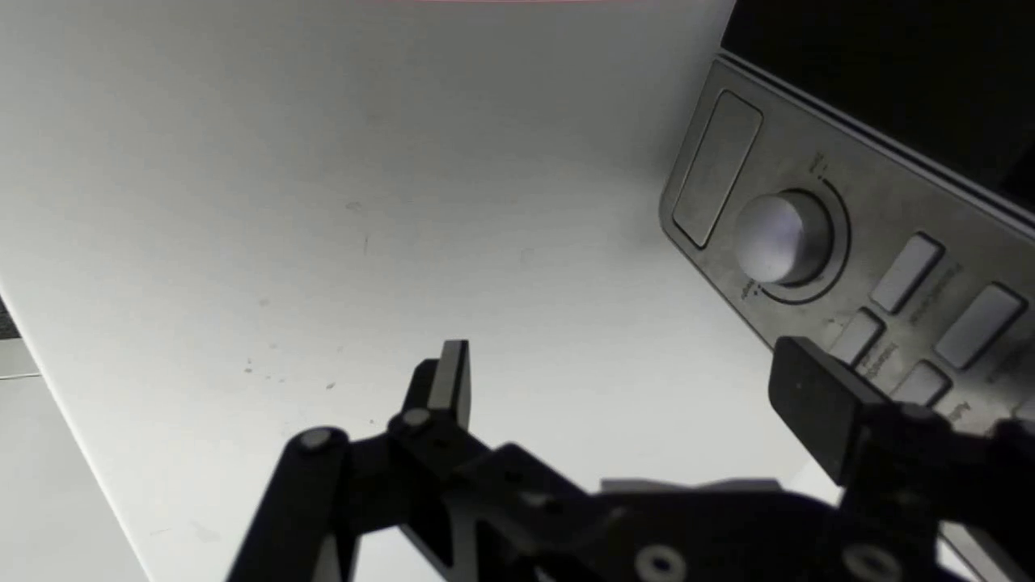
Consider the large rectangular button located at 734,122. Is the slim button located at 922,251 to its right or its left in the image? Answer: Right
Which way does the large rectangular button located at 734,122 have to go in the picture to reach the slim button located at 922,251? Up or down? Answer: Down
Work out the camera-relative left/right, up/down and forward/back move that takes the slim button located at 922,251 to the spot where the round knob located at 781,231 is. Answer: Left by 2.3 centimetres, up by 0.9 centimetres and forward by 3.0 centimetres
